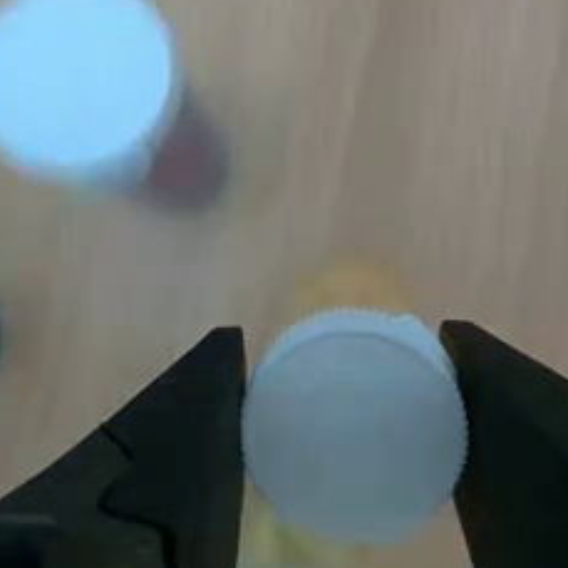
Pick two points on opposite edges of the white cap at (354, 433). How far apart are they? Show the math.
Real size: about 2.6 cm
Edge pixels: (354, 311), (354, 539)
Size in the image = 539 - 311 = 228 px
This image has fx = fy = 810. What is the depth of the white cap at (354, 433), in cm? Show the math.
Distance = focal length * real size / size in the image = 810 * 2.6 / 228 = 9.2 cm
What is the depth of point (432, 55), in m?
0.159
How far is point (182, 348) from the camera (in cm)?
15.7
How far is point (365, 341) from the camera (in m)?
0.092
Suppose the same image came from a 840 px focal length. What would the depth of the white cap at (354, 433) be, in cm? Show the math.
Distance = focal length * real size / size in the image = 840 * 2.6 / 228 = 9.6 cm
